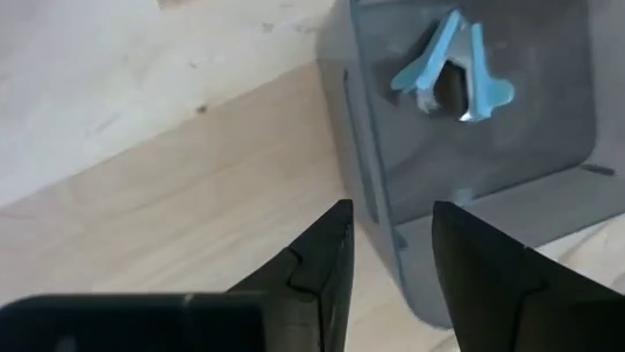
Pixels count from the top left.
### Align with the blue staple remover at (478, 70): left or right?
right

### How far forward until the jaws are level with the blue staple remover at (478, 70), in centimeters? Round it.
10

